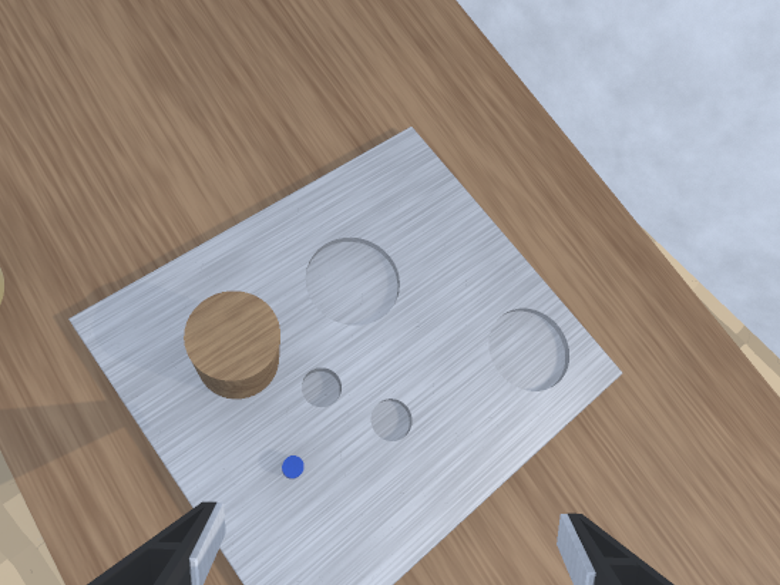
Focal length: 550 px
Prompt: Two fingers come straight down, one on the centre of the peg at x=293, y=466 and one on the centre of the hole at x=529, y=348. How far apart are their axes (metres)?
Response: 0.134

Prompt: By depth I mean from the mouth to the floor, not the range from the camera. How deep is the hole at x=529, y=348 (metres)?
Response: 0.005

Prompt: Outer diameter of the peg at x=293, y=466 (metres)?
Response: 0.009

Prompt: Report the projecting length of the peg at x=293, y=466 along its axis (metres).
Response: 0.009

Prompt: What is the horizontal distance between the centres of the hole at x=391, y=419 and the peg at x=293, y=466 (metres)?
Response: 0.051

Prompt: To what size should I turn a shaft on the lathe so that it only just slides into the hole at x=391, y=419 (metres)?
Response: 0.020

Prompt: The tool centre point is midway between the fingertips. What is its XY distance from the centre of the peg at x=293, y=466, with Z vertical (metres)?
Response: 0.030

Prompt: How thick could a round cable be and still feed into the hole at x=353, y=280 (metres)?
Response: 0.049

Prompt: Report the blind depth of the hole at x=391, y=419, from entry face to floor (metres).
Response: 0.005

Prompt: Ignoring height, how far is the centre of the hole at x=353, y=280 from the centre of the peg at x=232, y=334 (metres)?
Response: 0.070

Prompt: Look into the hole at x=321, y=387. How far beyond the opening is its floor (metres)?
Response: 0.008

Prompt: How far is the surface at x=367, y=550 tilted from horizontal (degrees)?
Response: 0

